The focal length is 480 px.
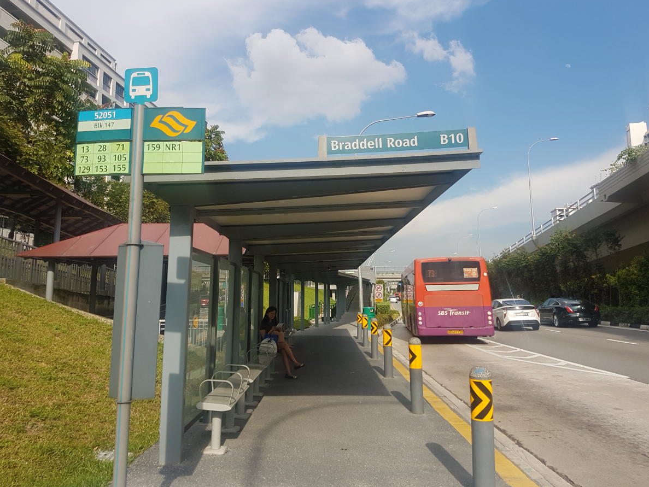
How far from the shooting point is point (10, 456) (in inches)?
182

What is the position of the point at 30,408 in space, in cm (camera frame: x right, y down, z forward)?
(-361, 203, 592)

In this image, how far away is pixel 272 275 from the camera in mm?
14632

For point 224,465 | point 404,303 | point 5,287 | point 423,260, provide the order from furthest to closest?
point 404,303, point 423,260, point 5,287, point 224,465

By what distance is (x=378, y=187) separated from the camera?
5.54 m

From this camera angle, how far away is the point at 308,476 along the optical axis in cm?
450

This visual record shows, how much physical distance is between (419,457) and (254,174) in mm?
3367

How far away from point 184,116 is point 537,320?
22.6m

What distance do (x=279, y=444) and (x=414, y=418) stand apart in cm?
203

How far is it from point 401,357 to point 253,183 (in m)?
9.17

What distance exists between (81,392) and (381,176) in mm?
5469

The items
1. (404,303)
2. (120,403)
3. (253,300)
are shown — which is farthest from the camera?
(404,303)

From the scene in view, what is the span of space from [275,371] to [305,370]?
0.68 m

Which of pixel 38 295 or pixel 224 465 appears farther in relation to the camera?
pixel 38 295

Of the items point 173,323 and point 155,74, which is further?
point 173,323

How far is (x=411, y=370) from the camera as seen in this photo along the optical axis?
269 inches

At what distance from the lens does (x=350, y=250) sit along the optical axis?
45.9 ft

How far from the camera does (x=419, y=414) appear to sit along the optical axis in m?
6.72

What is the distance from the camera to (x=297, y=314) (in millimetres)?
28794

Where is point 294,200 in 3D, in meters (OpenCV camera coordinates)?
(-0.38, -0.55, 6.11)

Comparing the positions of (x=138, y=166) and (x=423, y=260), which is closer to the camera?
(x=138, y=166)

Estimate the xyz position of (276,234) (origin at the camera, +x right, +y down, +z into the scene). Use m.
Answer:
(-0.83, -0.15, 8.37)

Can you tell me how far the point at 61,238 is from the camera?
2476cm
